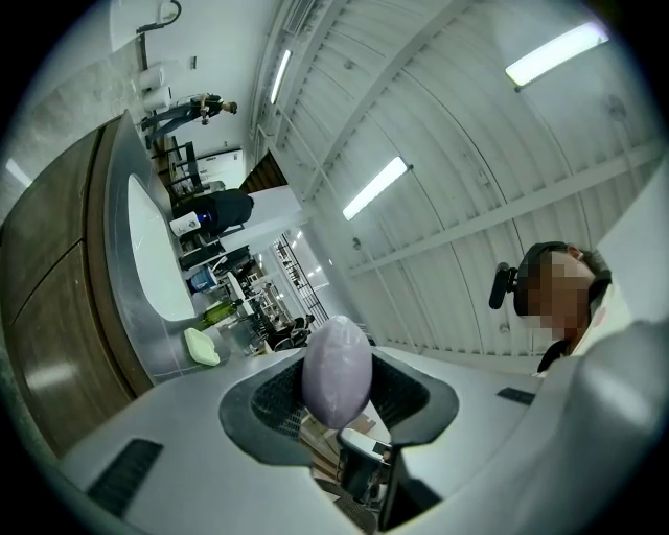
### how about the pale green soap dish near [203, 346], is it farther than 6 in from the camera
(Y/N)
Y.

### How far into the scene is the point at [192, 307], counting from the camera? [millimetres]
The depth is 400 mm.

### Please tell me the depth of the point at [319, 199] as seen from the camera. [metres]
Roughly 3.079 m from the viewpoint.

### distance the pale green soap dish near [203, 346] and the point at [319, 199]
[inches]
Best guess: 127.0 in.

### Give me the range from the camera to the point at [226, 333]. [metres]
Its depth is about 2.303 m.

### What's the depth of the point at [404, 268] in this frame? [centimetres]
It's about 222.7 cm away.

